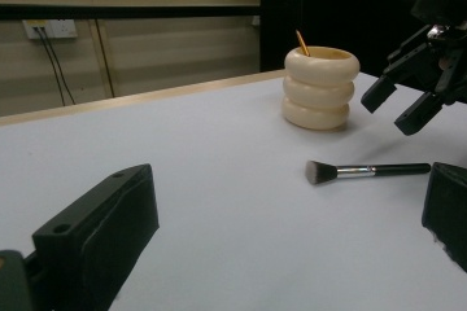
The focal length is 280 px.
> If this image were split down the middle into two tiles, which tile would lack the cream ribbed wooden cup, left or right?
Left.
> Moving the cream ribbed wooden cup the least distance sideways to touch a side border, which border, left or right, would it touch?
Right.
